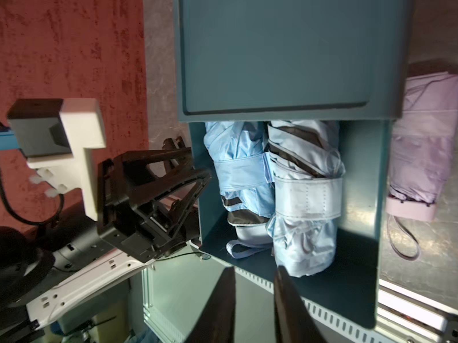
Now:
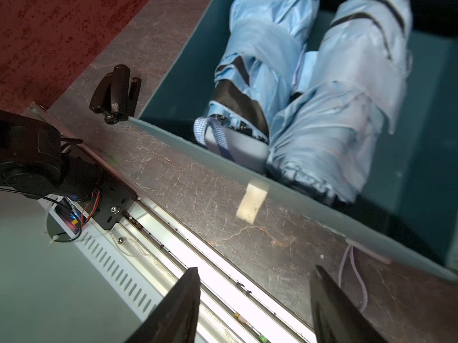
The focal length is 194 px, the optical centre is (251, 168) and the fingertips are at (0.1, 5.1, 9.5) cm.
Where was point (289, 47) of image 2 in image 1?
[252, 165]
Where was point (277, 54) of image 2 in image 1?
[246, 176]
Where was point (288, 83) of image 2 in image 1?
[264, 184]
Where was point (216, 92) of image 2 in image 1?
[228, 216]
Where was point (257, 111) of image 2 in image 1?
[255, 214]
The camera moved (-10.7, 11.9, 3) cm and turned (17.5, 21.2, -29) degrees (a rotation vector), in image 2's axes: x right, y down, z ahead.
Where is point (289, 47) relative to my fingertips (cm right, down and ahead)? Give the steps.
Same point in image 1: (252, 165)
Lens distortion: small
Without the rotation = (252, 165) rotated by (-17.5, -21.2, 29) degrees = (163, 207)
Parallax in y = 207 - 47 = 160 px
Pixels from centre = 207 - 168 = 39 px
Depth = (focal length * move down - pixels from centre * move ahead) / parallax = (194 * 11.9 - 39 * 3) / 160 = (2308.6 - 117) / 160 = 2191.6 / 160 = 13.7 cm
Right of the camera ~ 2.7 cm
Down from the camera ~ -8.0 cm
Offset = (right, down, depth) - fingertips = (2.7, -8.0, 13.7) - (0.1, 5.1, 9.5) = (2.6, -13.1, 4.2) cm
Between the fingers? no
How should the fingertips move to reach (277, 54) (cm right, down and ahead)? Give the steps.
Same point in image 1: (246, 176)
Lens distortion: small
Without the rotation = (246, 176) rotated by (-17.5, -21.2, 29) degrees = (150, 215)
Parallax in y = 215 - 54 = 161 px
Pixels from centre = 215 - 168 = 47 px
Depth = (focal length * move down - pixels from centre * move ahead) / parallax = (194 * 11.9 - 47 * 3) / 161 = (2308.6 - 141) / 161 = 2167.6 / 161 = 13.5 cm
Right of the camera ~ 1.8 cm
Down from the camera ~ -7.5 cm
Offset = (right, down, depth) - fingertips = (1.8, -7.5, 13.5) - (0.1, 5.1, 9.5) = (1.7, -12.6, 4.0) cm
Between the fingers? no
